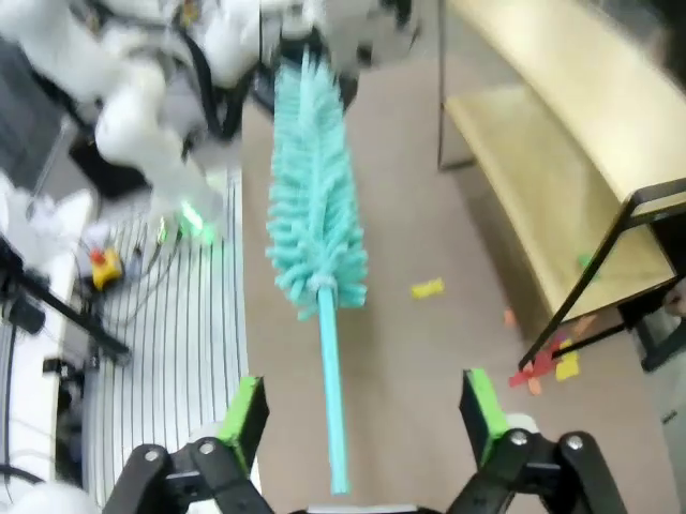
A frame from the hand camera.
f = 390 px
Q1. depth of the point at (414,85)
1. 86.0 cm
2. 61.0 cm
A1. 1

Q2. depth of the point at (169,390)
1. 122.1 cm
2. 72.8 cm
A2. 2

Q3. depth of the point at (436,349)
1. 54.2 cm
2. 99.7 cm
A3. 1

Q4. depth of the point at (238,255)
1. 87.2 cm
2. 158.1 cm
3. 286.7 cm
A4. 1

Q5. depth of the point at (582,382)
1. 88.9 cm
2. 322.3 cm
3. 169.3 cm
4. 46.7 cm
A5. 4

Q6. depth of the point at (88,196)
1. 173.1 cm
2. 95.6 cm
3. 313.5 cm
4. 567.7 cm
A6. 2

